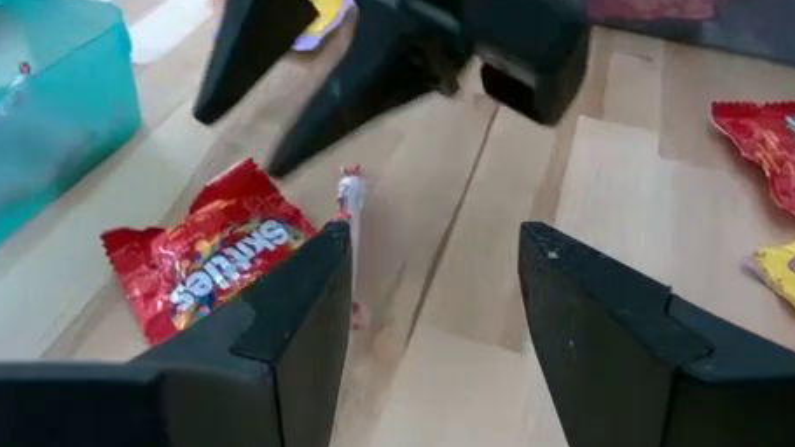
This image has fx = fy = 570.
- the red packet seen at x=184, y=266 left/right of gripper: Left
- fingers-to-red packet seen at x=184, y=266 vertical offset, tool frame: Down 7 cm
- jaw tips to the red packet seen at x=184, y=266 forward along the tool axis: 11 cm
